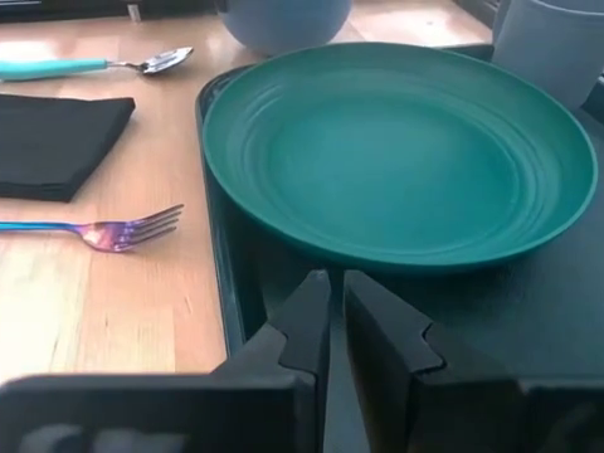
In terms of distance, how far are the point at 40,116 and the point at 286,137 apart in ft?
0.652

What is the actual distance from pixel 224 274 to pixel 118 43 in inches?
14.07

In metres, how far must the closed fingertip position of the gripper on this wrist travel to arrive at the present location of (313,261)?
0.128

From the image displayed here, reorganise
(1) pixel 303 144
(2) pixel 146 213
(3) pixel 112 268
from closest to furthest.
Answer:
(3) pixel 112 268, (2) pixel 146 213, (1) pixel 303 144

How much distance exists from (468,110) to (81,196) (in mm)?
297

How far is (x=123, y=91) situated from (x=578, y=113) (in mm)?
403

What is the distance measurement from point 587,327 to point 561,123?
5.53 inches

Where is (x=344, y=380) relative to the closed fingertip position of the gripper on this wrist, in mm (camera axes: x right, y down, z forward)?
(9, 53, 80)

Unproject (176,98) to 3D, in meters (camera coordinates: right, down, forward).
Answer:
(-0.112, -0.114, 0.365)

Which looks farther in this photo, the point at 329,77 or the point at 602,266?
the point at 329,77

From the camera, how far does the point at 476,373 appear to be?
0.193ft

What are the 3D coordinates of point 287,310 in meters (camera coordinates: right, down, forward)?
(-0.003, 0.017, 0.081)

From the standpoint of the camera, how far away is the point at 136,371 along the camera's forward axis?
19.3 cm

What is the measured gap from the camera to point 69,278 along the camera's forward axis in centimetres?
22.9

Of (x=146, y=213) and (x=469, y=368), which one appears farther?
(x=146, y=213)

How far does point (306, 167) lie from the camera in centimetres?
29.2

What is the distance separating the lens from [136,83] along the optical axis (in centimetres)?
38.1

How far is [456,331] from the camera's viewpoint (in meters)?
0.209

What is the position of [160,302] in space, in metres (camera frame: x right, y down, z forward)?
(-0.076, 0.041, 0.220)

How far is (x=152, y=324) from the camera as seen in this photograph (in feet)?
0.690

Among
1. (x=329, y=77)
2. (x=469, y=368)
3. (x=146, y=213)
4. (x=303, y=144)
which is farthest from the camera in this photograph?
(x=329, y=77)

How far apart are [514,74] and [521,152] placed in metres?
0.072

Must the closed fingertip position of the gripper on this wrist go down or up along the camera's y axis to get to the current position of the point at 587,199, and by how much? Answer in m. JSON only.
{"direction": "up", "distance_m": 0.033}

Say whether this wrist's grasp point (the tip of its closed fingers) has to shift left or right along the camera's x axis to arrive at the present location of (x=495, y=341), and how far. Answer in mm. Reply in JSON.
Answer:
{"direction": "right", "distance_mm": 86}

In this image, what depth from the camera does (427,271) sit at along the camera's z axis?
20.0cm

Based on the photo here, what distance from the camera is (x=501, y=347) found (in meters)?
0.202

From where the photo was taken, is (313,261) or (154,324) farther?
(313,261)
